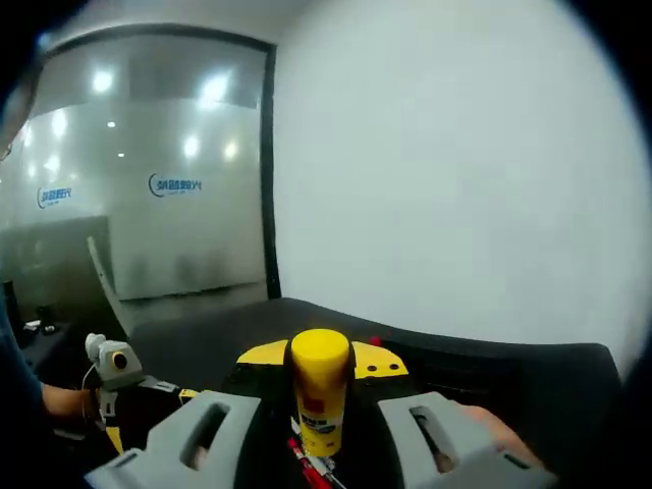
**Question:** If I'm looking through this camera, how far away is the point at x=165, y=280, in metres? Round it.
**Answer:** About 0.68 metres

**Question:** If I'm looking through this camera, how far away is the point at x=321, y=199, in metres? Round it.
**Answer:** About 0.73 metres

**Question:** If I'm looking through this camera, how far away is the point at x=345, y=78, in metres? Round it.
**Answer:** About 0.59 metres

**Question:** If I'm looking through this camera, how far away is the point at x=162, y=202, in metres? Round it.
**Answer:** About 0.67 metres

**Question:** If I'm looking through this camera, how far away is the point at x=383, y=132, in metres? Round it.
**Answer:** About 0.52 metres

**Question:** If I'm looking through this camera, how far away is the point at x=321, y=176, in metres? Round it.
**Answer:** About 0.72 metres

